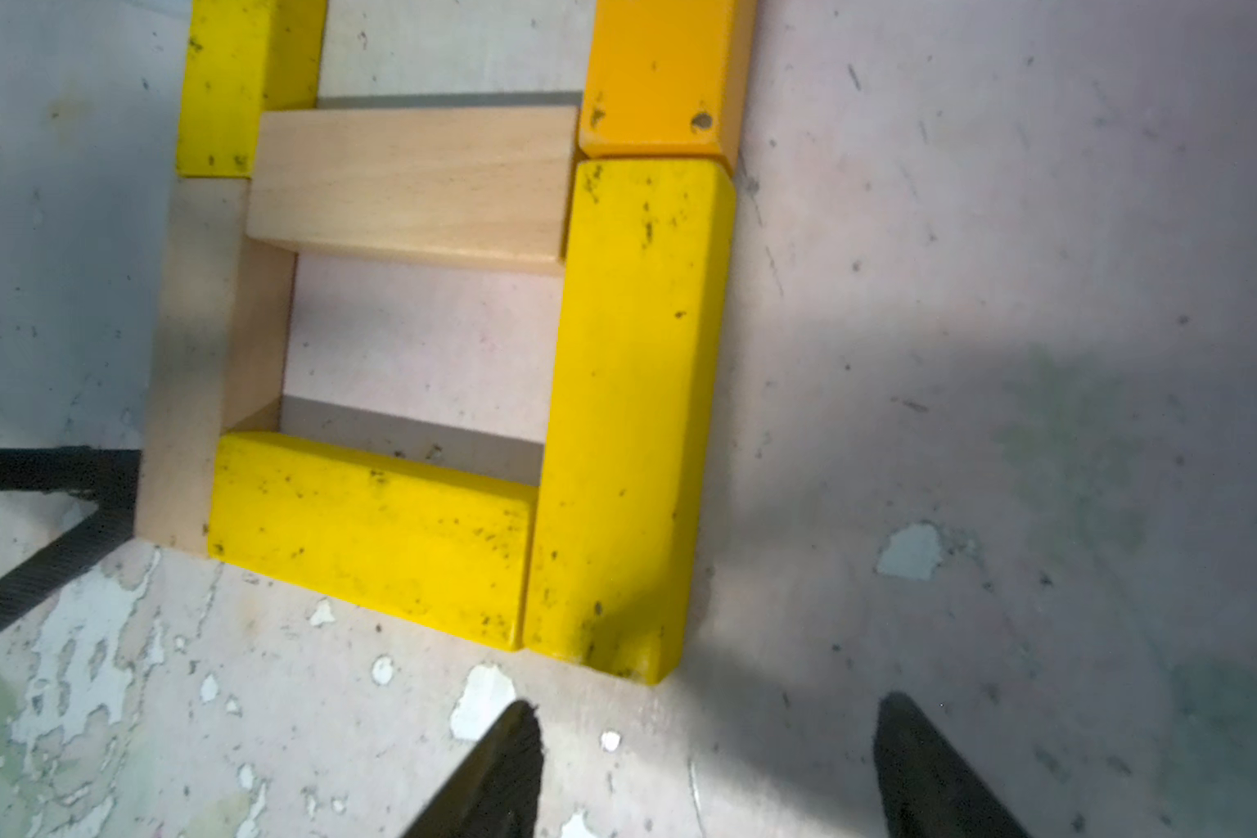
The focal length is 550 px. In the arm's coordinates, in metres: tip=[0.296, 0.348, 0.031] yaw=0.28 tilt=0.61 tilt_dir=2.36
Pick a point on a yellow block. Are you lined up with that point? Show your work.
Yellow block: at (623, 406)
Going straight down, the gripper lands at: (726, 677)
Offset right in the image ≈ -0.016 m
Offset up in the image ≈ 0.050 m
Image right, in the arm's axes = (cos(yaw), sin(yaw)) = (cos(0.28), sin(0.28)) = (0.961, 0.276)
Image up, in the arm's axes = (-sin(yaw), cos(yaw)) = (-0.276, 0.961)
Move = offset right * image right + offset up * image up = -0.016 * (0.961, 0.276) + 0.050 * (-0.276, 0.961) = (-0.029, 0.044) m
Goal = tip + move = (0.296, 0.348) + (-0.029, 0.044) = (0.267, 0.392) m
Distance to move = sqrt((-0.029)^2 + 0.044^2) = 0.053 m
Lined up (within 0.02 m)? 0.053 >= 0.02, so no
